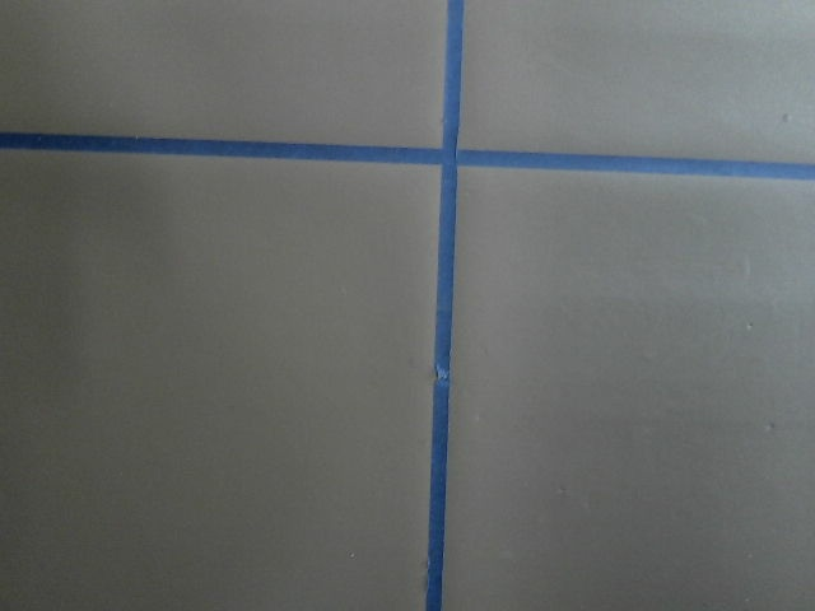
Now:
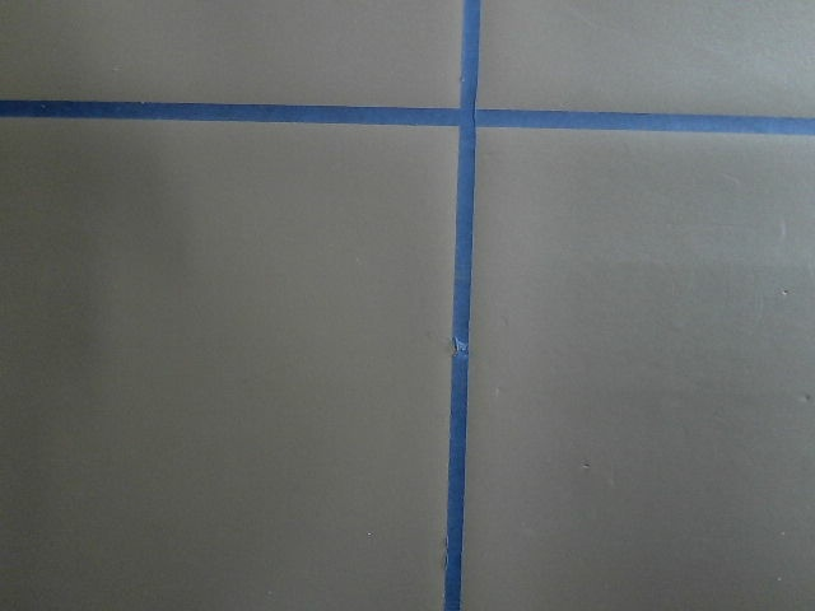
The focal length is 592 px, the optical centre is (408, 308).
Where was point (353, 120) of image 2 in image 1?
[341, 157]
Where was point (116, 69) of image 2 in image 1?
[112, 105]
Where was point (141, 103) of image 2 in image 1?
[136, 138]
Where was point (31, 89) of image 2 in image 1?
[28, 123]
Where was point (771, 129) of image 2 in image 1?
[735, 171]
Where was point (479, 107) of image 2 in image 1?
[460, 148]
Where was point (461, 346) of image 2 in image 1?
[442, 374]
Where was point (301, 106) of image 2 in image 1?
[291, 143]
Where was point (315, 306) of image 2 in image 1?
[302, 335]
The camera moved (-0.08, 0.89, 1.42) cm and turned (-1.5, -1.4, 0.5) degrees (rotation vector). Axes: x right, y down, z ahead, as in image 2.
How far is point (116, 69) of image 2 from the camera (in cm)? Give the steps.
Same point in image 1: (112, 105)
Lens distortion: small
Without the rotation = (112, 105) rotated by (1.5, 1.4, -0.5) degrees = (125, 93)
Shift in y = 93 - 69 = 24 px
Pixels from centre = 93 - 308 = -215 px
Depth = (focal length · move down - pixels from centre · move ahead) / shift = (592 · 0.89 - (-215) · 1.42) / 24 = (526.88 - (-305.3)) / 24 = 832.18 / 24 = 34.7 cm
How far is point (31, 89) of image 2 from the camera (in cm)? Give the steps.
Same point in image 1: (28, 123)
Lens distortion: small
Without the rotation = (28, 123) rotated by (1.5, 1.4, -0.5) degrees = (43, 112)
Shift in y = 112 - 89 = 23 px
Pixels from centre = 112 - 308 = -196 px
Depth = (focal length · move down - pixels from centre · move ahead) / shift = (592 · 0.89 - (-196) · 1.42) / 23 = (526.88 - (-278.32)) / 23 = 805.2 / 23 = 35.0 cm
